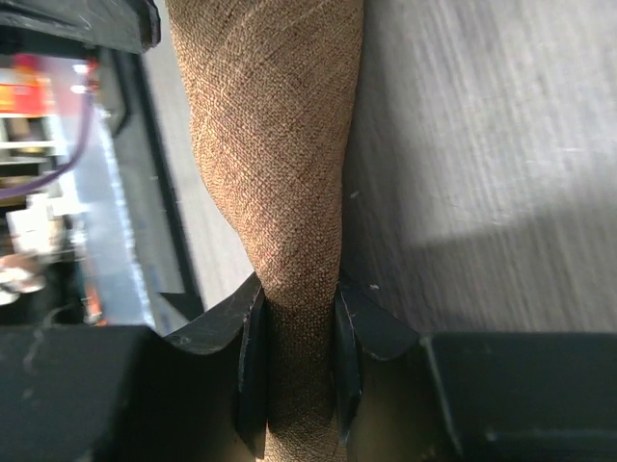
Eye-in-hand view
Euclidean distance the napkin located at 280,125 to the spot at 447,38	5.0cm
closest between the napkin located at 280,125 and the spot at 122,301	the napkin located at 280,125
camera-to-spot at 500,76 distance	9.0cm
